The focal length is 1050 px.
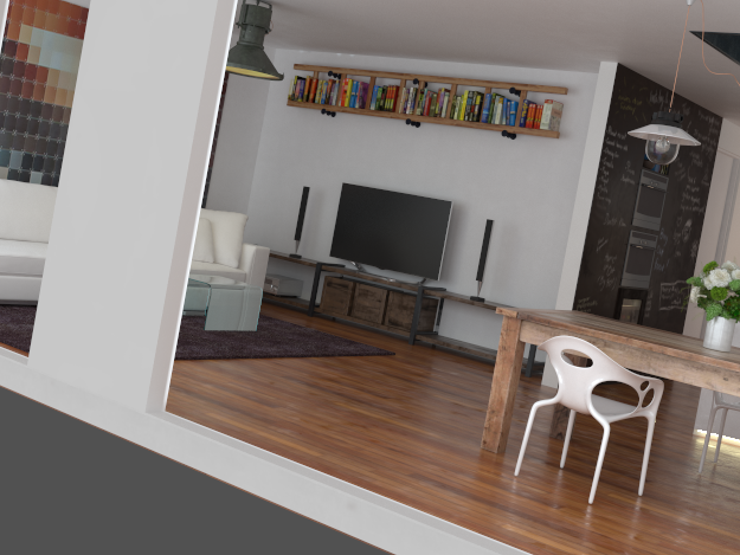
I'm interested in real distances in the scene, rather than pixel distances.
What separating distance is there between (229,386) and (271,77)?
3020 mm

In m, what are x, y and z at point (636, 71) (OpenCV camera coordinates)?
(2.07, -1.60, 8.08)

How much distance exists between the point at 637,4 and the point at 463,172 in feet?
11.6

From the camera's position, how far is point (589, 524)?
4396 millimetres

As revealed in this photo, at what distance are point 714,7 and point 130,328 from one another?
3.52 m

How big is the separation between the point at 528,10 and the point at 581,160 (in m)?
2.30

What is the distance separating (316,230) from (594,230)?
3.11 meters

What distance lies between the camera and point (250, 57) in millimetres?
7702

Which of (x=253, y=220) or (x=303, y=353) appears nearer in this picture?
(x=303, y=353)

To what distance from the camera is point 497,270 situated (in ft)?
29.4

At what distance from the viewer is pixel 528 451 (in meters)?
5.60

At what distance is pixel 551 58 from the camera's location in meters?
8.18

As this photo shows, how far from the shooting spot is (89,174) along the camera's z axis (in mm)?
4500

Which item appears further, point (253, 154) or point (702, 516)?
point (253, 154)

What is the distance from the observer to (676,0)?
18.3 feet

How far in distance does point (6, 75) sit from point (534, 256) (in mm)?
4517

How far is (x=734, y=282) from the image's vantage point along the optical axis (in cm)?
506

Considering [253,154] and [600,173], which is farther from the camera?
[253,154]

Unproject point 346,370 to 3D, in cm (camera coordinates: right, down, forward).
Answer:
(-16, 62, 709)

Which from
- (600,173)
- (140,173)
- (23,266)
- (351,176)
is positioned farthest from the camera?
(351,176)

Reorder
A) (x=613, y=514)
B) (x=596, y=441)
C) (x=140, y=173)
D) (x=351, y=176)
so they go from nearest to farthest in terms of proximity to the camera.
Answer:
(x=140, y=173) < (x=613, y=514) < (x=596, y=441) < (x=351, y=176)

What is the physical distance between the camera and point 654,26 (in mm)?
6321

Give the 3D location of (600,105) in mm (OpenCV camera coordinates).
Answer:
(1749, -1300, 7893)
